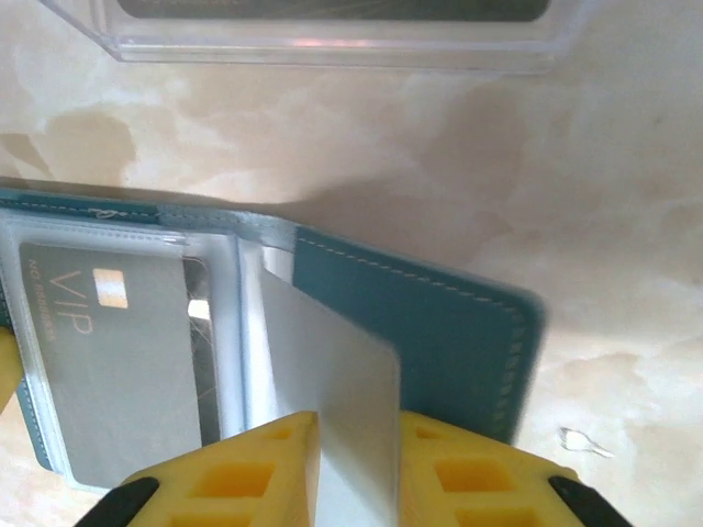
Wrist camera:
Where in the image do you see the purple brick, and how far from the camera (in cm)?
This photo doesn't show any purple brick.
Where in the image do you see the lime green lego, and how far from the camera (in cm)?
I don't see the lime green lego anywhere in the frame.
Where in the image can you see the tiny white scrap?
(x=581, y=443)
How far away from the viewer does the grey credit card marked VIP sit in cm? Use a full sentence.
The grey credit card marked VIP has a depth from the camera of 12.3 centimeters.
